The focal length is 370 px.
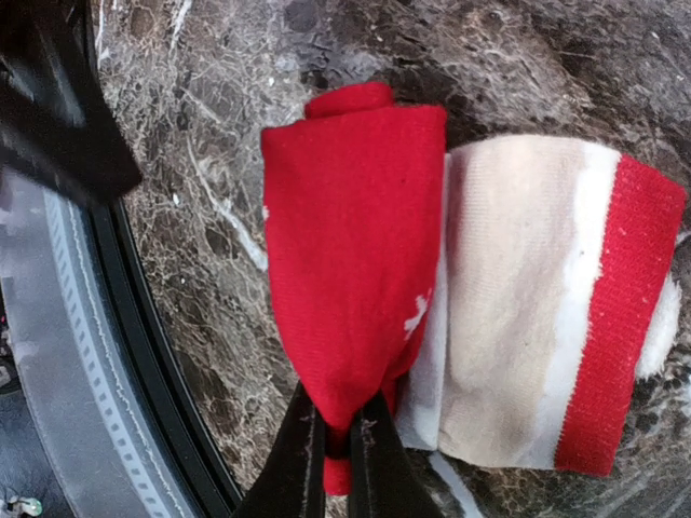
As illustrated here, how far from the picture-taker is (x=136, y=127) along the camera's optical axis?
160 mm

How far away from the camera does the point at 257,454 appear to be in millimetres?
129

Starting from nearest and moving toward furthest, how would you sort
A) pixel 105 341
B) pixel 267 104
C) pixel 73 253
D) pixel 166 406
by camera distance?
pixel 267 104 < pixel 166 406 < pixel 105 341 < pixel 73 253

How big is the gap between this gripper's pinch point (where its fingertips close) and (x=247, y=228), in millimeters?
65

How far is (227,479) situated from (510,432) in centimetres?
13.0

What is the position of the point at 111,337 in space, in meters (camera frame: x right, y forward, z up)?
(-0.130, 0.186, -0.045)

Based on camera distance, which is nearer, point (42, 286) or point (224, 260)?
point (224, 260)

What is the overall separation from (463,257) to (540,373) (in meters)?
0.028

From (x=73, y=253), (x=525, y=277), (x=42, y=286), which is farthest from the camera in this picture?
(x=42, y=286)

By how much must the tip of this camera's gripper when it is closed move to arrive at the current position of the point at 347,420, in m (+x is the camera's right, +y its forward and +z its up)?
(0.001, -0.014, -0.001)

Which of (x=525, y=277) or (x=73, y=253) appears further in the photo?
(x=73, y=253)

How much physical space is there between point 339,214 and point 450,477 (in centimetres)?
8.1

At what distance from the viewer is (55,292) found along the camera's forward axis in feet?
0.787

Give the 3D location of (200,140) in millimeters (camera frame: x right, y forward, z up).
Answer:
(-52, 132, 46)

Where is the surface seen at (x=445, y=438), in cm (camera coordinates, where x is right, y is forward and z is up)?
(2.6, 7.9, -4.3)

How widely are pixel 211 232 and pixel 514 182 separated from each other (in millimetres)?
105

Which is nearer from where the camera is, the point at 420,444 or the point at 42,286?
the point at 420,444

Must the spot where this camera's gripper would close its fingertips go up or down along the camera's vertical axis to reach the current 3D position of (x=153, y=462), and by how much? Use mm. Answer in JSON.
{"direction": "down", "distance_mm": 84}

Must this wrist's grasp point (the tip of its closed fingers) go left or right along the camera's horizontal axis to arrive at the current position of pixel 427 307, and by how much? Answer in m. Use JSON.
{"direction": "right", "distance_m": 0.017}

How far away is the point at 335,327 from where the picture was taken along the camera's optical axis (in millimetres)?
66

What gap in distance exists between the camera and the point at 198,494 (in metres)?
0.160

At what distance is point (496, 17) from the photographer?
2.91 inches

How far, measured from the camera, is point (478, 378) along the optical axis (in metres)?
0.071

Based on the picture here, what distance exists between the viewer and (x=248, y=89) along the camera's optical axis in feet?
0.385

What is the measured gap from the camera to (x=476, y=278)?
68 millimetres

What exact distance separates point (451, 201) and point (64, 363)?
321 millimetres
